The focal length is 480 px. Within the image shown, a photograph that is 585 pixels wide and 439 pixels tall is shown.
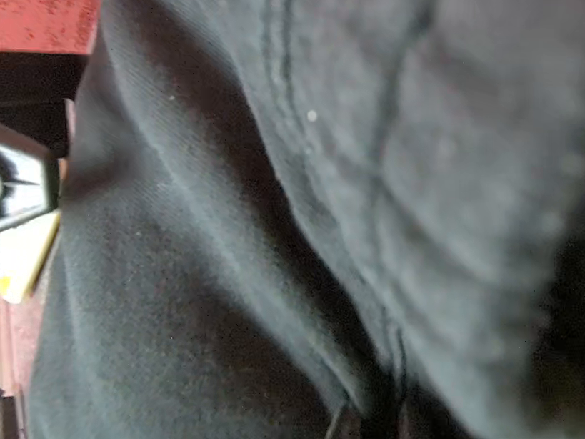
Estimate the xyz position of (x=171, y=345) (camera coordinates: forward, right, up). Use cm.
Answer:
(13.0, -2.8, -2.8)

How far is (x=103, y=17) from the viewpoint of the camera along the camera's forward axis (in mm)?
170

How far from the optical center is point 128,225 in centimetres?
14.8

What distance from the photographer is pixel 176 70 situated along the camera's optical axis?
0.443ft

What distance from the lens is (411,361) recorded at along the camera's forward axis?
3.43 inches

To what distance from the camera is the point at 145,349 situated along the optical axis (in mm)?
135

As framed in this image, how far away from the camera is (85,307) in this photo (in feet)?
0.51

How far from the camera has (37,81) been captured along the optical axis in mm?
218

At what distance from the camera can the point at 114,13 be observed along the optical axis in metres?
0.16

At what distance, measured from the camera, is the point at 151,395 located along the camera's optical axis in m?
0.13
